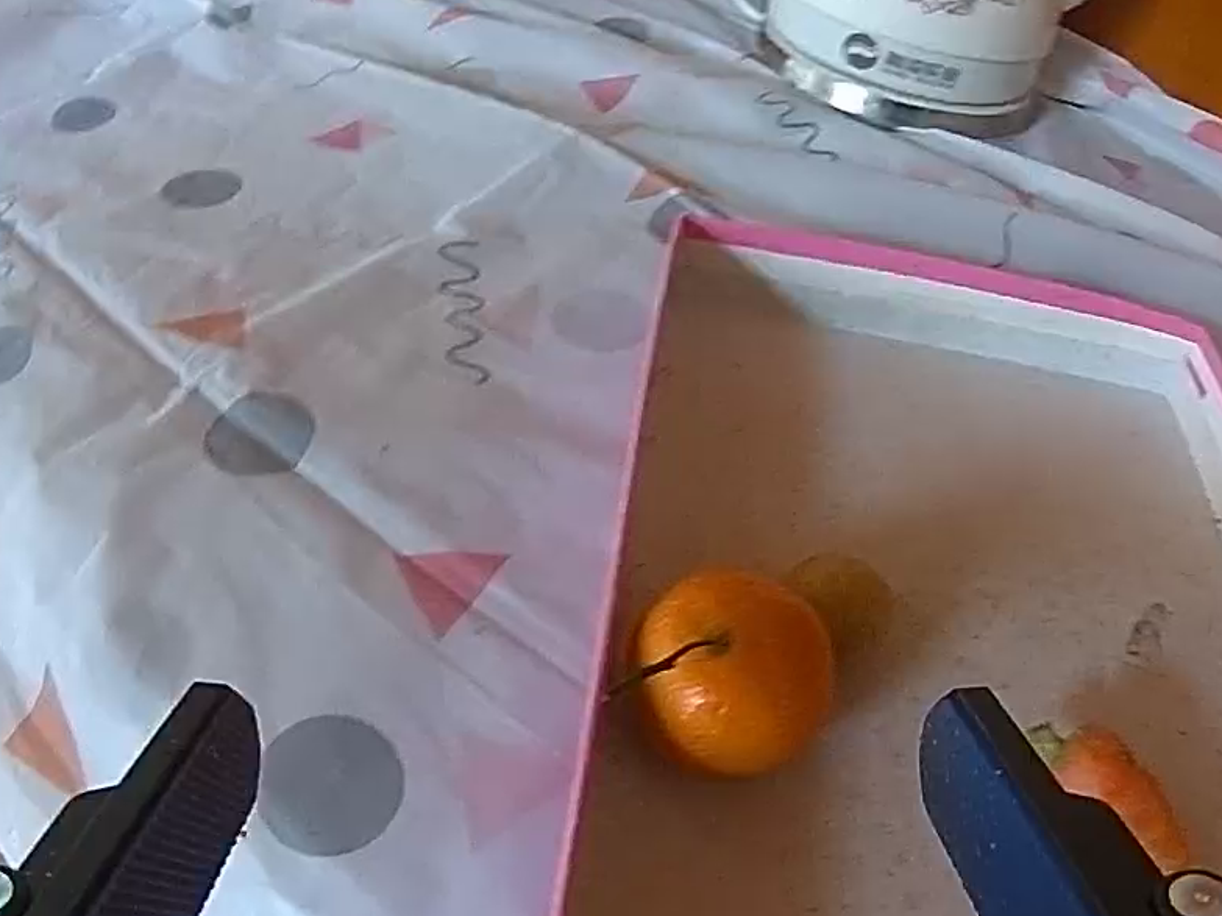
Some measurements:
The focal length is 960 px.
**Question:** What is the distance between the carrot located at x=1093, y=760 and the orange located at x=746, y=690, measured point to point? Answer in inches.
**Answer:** 3.1in

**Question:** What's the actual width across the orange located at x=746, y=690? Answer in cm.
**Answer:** 3.6cm

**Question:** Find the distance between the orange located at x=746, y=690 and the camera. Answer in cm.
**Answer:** 16.9cm

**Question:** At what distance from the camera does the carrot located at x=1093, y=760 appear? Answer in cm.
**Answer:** 17.2cm

